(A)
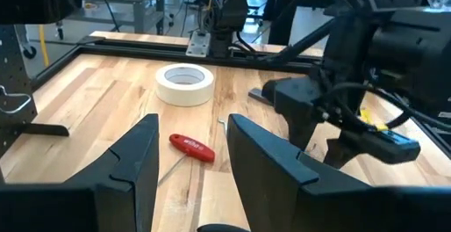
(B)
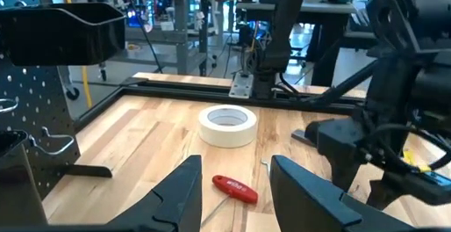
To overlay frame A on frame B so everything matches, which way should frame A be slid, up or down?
down
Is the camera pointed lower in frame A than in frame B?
yes
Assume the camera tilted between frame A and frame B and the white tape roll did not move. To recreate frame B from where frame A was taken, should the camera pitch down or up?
up
